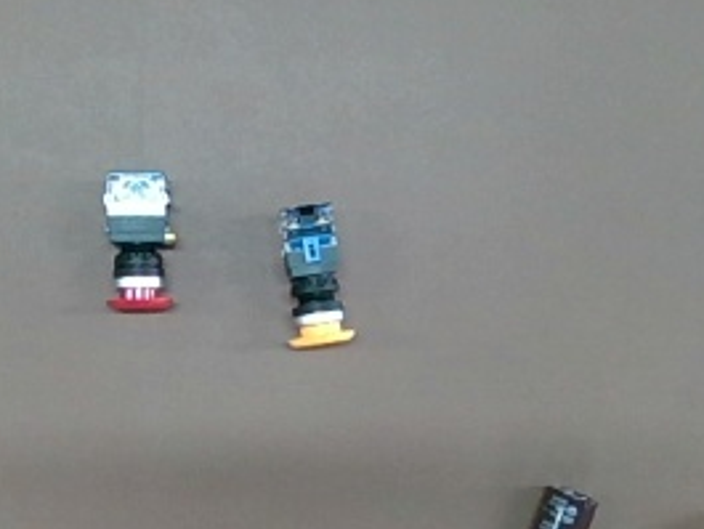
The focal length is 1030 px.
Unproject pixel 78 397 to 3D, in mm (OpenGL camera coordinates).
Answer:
(-167, -80, -610)

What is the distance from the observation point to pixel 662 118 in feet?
2.145

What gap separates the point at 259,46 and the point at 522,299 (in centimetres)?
21.8

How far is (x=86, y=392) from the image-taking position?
0.611 metres

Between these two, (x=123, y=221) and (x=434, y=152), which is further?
(x=434, y=152)

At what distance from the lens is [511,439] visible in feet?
2.117

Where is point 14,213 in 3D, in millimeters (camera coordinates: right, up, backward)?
(-201, 31, -605)

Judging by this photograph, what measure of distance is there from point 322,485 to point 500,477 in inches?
4.38

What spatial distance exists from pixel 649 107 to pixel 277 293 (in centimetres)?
24.7

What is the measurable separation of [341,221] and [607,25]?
0.193m

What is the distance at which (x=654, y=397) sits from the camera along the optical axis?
0.656m

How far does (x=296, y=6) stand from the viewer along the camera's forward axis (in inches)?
24.61

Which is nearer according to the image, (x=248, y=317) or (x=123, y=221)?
(x=123, y=221)

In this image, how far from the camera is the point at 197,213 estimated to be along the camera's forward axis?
2.032 ft

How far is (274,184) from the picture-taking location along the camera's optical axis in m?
0.625

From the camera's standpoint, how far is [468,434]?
642 mm

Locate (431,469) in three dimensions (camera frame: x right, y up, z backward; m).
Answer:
(0.049, -0.127, -0.639)

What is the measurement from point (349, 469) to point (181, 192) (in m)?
0.197

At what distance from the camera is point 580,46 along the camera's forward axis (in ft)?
2.122

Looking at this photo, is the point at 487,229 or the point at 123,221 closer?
the point at 123,221

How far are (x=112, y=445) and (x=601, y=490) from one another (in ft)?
1.006
